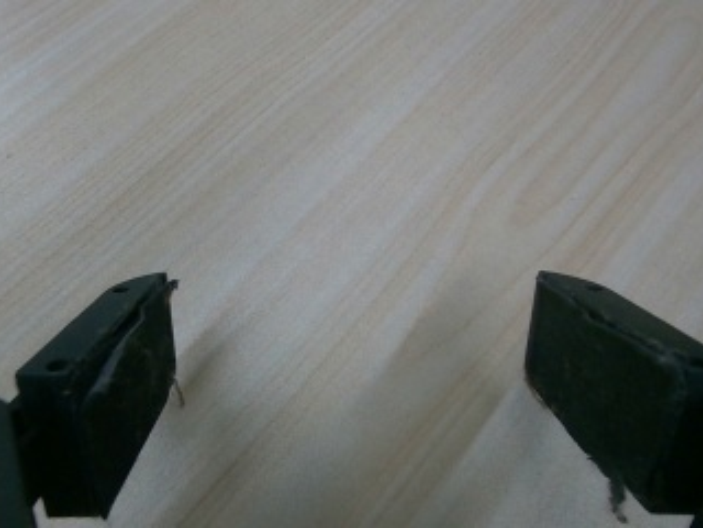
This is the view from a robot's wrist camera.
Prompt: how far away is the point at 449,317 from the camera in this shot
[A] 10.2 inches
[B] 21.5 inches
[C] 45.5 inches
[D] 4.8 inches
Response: D

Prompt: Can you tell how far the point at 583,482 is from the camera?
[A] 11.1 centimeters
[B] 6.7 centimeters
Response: A

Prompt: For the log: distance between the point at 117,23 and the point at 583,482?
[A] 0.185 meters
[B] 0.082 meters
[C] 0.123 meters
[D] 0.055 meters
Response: A

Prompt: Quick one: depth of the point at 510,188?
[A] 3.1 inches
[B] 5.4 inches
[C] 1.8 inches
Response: B

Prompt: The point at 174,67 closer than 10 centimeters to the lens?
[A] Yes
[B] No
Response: B

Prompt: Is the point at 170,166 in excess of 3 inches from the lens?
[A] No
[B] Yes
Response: B

